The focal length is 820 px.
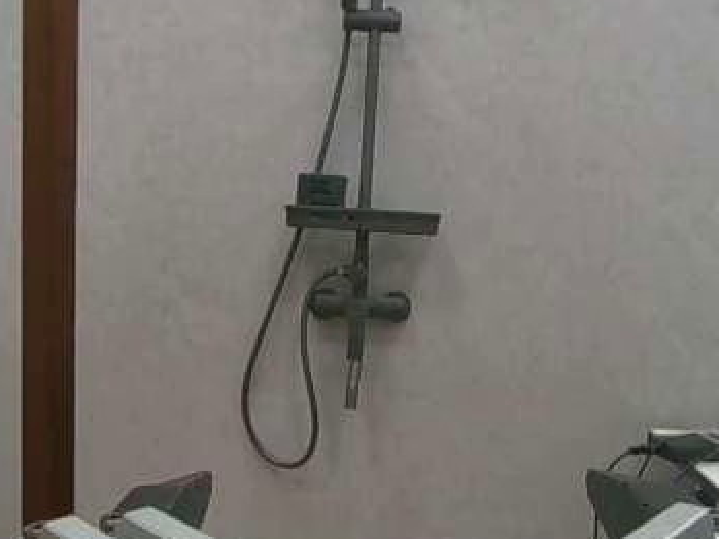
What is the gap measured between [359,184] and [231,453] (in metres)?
0.584

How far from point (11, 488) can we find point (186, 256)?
0.596 meters

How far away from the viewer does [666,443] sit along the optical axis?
132.1 centimetres

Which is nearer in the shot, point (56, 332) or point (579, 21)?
point (56, 332)

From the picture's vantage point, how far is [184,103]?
5.113 ft

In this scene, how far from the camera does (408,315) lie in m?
1.563

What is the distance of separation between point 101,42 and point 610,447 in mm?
1250

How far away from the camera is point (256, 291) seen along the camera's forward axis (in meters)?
1.571

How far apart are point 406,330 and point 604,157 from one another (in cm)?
49.4

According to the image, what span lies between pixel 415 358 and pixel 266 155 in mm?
483

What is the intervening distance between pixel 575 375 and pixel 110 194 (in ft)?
3.160

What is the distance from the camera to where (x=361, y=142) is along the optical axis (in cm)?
154.8

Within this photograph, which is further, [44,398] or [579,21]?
[579,21]

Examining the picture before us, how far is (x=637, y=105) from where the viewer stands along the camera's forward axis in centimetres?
152.3

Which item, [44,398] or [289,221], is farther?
[289,221]

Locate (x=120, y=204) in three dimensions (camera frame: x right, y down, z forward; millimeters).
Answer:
(-461, -125, 1574)

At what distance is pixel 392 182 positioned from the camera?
155.1 cm

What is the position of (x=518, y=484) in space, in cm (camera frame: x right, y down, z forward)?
(31.0, 42.1, 157.2)

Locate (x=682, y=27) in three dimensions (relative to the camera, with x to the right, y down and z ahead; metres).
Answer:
(0.597, -0.447, 1.511)

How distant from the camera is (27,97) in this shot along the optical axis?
75.8cm

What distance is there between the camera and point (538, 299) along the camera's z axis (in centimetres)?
155.1
